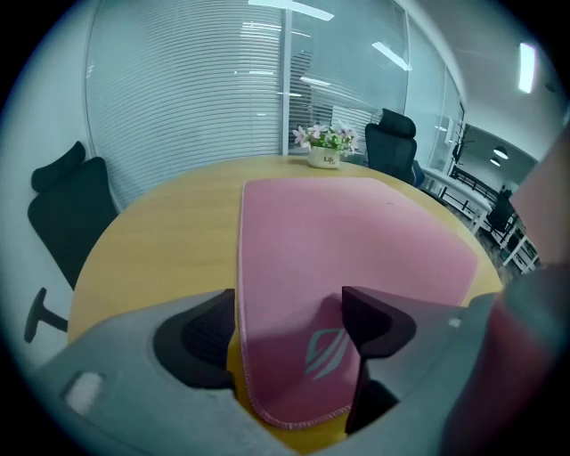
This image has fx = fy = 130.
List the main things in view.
Table, pink mat, potted flowers, office chairs, glass partitions, blinds, desks, ceiling lights, gripper jaws
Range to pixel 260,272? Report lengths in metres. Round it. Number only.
0.13
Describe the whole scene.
A wrist or gripper camera looks across a round wooden-topped table in an office, with a pink mat lying on it and a pot of flowers near the far edge. Dark office chairs stand around the table, and behind it are glass partitions with blinds. More desks and ceiling lights can be seen in the background on the right.
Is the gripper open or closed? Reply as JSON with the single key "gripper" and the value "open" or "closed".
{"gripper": "open"}
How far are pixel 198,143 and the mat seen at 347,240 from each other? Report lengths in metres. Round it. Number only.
0.76
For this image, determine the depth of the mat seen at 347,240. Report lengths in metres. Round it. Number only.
0.17
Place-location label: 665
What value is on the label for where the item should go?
The label for where the item should go reads 665.
